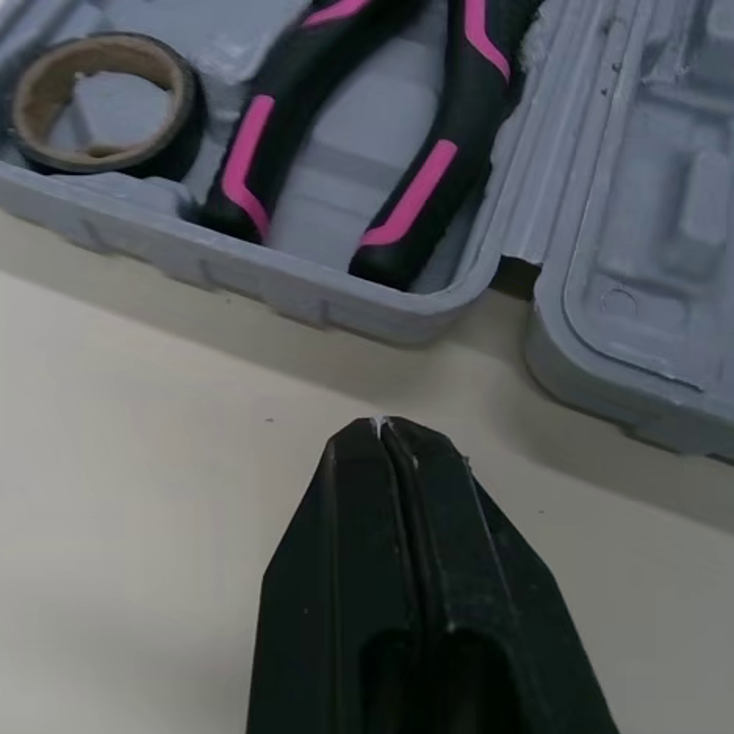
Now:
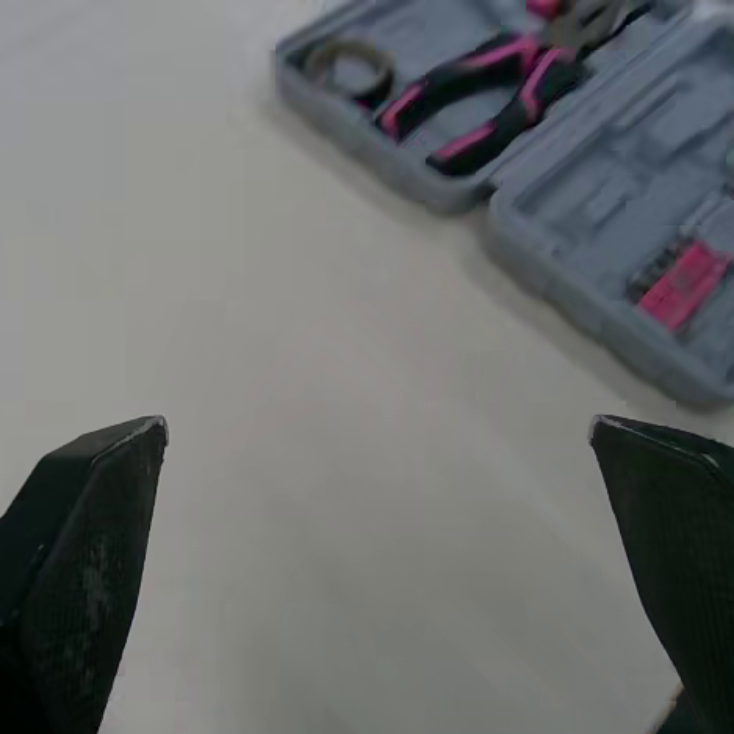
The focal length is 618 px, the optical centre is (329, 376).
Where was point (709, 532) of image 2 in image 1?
on the gripper
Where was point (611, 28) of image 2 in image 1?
out of view
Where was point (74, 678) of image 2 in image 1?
on the gripper
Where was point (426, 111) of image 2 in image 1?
[295, 135]
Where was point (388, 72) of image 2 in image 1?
[190, 82]
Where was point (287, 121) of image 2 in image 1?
[29, 249]
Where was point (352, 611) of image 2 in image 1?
out of view
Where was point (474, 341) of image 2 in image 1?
[613, 609]
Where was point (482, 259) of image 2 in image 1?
[533, 402]
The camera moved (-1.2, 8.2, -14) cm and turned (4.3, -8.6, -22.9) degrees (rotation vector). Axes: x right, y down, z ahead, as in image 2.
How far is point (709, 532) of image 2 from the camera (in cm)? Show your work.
Match in image 1: it moves with the camera, so can't triangulate
Depth ~ 7.2 cm
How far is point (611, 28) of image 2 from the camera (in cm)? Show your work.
Match in image 1: out of view, so can't triangulate
Depth ~ 29.3 cm
